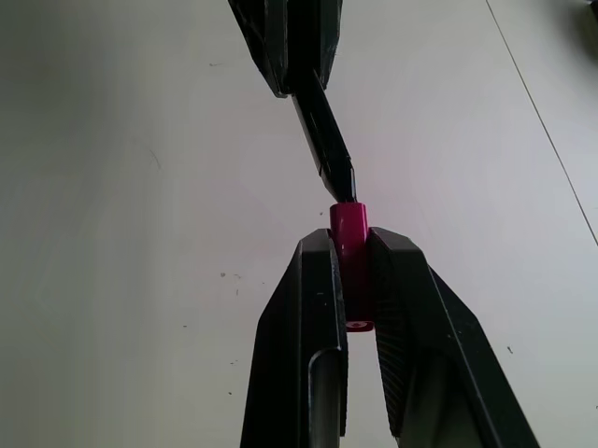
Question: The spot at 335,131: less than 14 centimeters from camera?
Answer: yes

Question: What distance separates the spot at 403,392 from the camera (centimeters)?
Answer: approximately 6.5 centimeters

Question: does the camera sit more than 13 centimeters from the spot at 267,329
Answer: no

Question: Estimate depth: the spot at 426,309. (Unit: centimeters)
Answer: approximately 6.5 centimeters

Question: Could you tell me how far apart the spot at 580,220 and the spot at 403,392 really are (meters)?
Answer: approximately 0.257 meters

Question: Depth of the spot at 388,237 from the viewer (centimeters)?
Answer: approximately 8.7 centimeters

